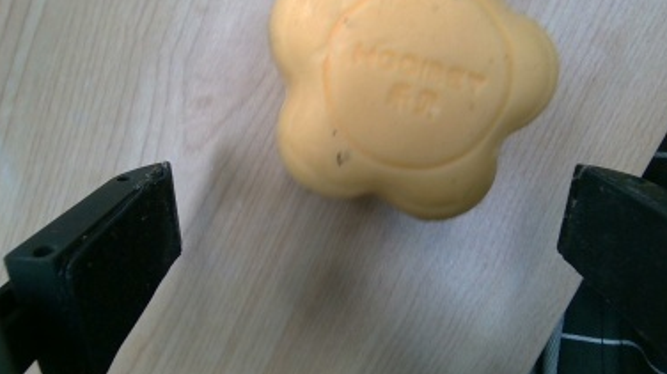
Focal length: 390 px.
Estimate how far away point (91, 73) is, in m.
0.107
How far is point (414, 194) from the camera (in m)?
0.079
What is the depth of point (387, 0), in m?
0.072
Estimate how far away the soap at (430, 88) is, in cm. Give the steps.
Physical size ≈ 5.5 cm
Endpoints: (286, 88), (554, 88)
Size in the image = 554 - 286 = 268 px
Distance = focal length * physical size / size in the image = 390 * 5.5 / 268 = 8.0 cm
